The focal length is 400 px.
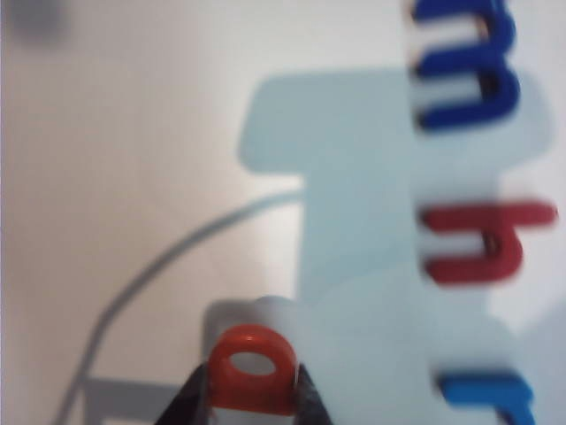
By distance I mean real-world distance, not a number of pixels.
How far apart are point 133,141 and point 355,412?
4.27 inches

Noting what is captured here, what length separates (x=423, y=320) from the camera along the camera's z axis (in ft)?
0.389

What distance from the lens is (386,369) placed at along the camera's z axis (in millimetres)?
122

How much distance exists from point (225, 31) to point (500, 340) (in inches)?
4.70

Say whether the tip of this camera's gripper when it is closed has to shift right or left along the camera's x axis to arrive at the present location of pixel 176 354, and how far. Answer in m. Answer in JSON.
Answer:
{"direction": "left", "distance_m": 0.027}

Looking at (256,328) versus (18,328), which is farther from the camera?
(18,328)

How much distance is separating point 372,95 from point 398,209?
0.033 metres

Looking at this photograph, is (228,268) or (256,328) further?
(228,268)

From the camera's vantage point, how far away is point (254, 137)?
12.0cm

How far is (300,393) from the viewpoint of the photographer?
8.5 cm

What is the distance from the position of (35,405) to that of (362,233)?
128mm

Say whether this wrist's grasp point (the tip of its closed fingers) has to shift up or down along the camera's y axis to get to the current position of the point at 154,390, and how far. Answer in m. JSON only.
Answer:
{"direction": "down", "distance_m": 0.022}

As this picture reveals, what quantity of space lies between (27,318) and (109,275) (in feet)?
0.114

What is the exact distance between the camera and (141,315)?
131 millimetres

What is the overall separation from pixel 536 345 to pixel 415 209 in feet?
0.170

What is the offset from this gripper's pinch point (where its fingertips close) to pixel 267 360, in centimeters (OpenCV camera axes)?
(0.3, 0.4, 1.5)

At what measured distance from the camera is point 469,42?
0.108 metres

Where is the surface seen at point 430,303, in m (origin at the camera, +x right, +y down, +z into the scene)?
(0.041, 0.027, 0.118)

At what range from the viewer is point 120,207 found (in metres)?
0.129

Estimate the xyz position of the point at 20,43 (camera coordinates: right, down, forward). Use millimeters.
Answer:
(-85, -53, 127)

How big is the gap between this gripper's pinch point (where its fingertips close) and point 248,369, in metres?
0.016

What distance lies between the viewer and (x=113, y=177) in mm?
128

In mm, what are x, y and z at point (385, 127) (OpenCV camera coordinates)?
(28, -24, 114)

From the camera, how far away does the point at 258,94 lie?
0.119 m

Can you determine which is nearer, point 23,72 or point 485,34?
point 485,34
